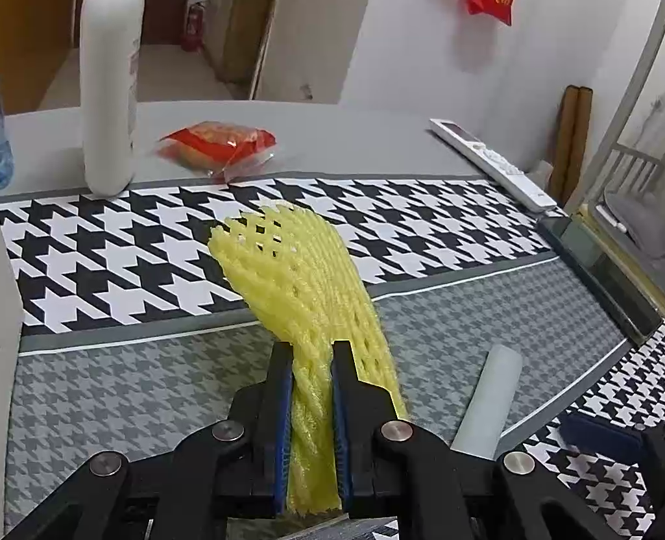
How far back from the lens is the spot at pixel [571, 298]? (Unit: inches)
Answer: 11.7in
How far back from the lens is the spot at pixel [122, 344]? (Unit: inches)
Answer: 6.6in
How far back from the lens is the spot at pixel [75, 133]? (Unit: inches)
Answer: 11.1in
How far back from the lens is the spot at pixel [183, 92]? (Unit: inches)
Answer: 88.1in
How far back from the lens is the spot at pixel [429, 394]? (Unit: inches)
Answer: 7.7in
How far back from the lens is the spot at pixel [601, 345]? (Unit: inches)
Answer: 10.3in
